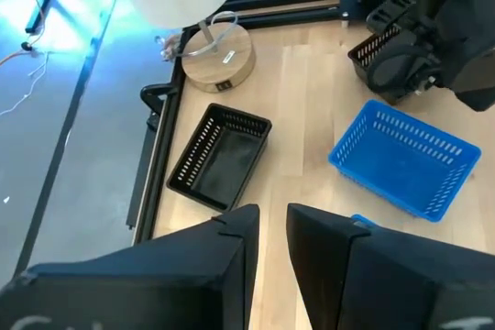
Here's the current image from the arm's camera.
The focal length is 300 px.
**How far must I push the gripper forward so the fingertips line up with the blue basket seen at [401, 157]?
a) 32.3 cm
b) 71.3 cm
c) 48.0 cm
d) 21.8 cm**
a) 32.3 cm

**How far must I translate sideways so my jaws align with the blue basket?
a) 22.0 cm to the right
b) 22.0 cm to the left**
a) 22.0 cm to the right

